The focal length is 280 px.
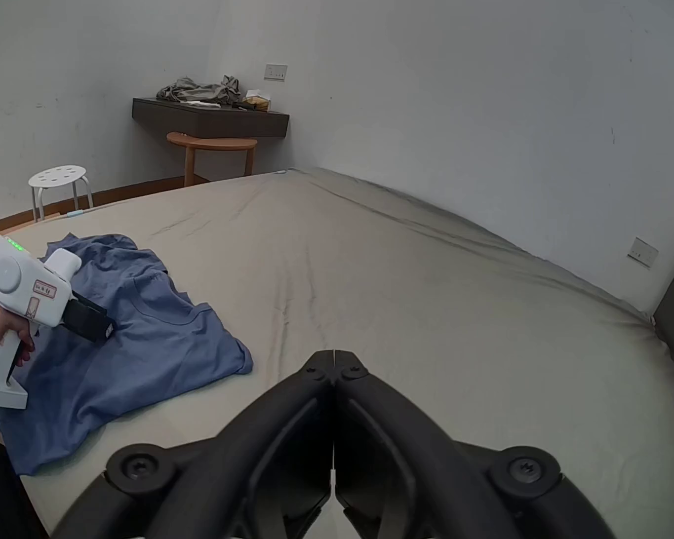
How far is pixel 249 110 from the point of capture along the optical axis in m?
1.269

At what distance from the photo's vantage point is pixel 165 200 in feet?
2.434

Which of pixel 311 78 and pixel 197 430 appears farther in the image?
pixel 311 78

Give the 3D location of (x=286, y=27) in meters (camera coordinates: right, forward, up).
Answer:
(-0.305, 1.221, 1.425)

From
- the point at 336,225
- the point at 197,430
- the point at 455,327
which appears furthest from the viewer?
the point at 336,225

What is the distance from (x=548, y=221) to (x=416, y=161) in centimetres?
68.2

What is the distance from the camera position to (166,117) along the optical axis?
1.158 m

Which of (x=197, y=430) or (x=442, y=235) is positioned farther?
(x=442, y=235)

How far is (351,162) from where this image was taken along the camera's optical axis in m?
1.387

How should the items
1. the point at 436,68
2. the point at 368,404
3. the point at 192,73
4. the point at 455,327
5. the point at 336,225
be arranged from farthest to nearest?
the point at 192,73 → the point at 436,68 → the point at 336,225 → the point at 455,327 → the point at 368,404

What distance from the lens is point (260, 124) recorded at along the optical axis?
1315mm

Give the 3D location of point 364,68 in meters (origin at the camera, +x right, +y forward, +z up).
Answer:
(0.141, 1.144, 0.992)

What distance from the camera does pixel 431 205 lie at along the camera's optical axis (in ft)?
4.131

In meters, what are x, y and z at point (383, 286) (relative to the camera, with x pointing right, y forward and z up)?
(0.107, 0.634, -0.040)

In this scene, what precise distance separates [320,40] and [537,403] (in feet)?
5.740

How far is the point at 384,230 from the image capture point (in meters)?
0.913

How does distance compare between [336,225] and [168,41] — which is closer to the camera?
[336,225]

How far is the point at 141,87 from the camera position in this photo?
1312 mm

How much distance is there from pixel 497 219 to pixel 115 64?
2403 millimetres

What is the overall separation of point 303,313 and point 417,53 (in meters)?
1.254

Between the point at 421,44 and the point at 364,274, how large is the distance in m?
1.126

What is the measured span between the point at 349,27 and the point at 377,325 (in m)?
1.452

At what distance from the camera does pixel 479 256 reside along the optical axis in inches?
35.71
